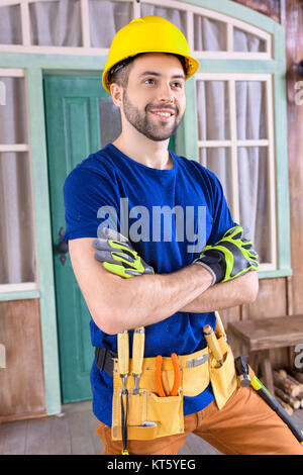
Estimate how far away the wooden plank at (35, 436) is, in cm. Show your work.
Edges: (38, 419), (36, 454)
Physical size ≈ 25.3 cm
Apparent size = √((38 - 36)² + (454 - 419)²) = 35 px
Focal length ≈ 400 px
Distance = focal length × physical size / apparent size = 400 × 25.3 / 35 = 289.1 cm
